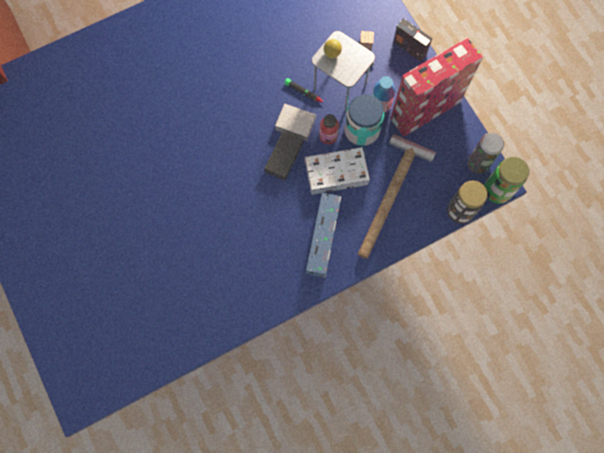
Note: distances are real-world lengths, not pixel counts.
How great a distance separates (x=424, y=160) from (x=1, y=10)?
1.519 m

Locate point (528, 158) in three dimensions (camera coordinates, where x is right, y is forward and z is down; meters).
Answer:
(0.786, 2.357, -0.237)

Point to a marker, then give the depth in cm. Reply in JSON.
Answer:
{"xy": [303, 91], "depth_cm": 167.5}

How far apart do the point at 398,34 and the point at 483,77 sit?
34.19 inches

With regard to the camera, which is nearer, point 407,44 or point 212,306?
point 212,306

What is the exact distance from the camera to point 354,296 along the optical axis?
2.228 m

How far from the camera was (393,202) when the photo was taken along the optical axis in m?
1.597

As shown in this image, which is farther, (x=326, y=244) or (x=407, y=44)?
(x=407, y=44)

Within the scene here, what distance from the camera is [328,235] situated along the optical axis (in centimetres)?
154.9

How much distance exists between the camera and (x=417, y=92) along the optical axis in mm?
1451

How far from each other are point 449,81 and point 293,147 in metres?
0.391

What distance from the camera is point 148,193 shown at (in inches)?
63.80

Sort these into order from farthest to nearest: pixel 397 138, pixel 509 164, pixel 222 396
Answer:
pixel 222 396
pixel 397 138
pixel 509 164

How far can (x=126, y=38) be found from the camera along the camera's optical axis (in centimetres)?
173.3

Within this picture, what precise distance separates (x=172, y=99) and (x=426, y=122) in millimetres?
627

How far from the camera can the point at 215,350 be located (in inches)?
59.87

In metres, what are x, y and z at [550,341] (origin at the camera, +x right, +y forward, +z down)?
(0.799, 2.188, 0.368)

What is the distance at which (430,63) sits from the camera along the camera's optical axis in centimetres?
146.9
